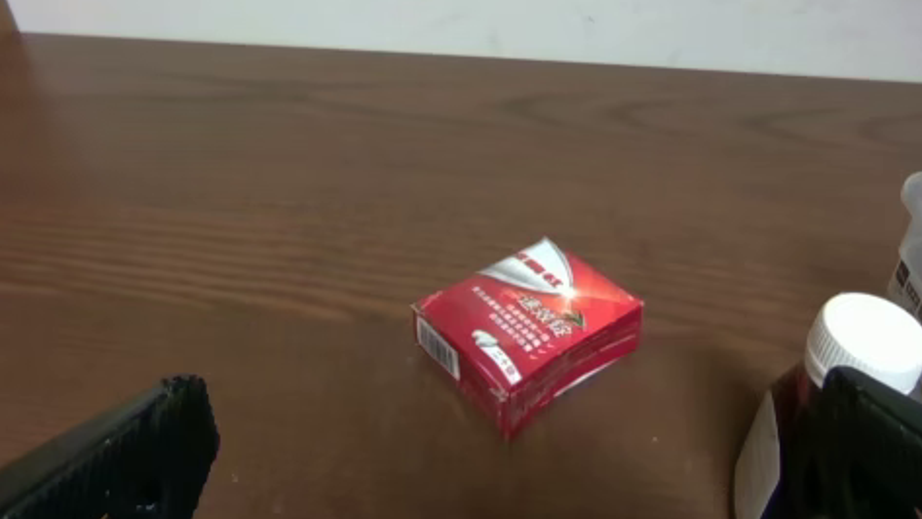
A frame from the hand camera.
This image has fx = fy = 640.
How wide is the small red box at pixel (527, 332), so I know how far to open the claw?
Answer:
8.6 centimetres.
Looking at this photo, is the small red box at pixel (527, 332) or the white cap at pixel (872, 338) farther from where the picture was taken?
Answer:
The small red box.
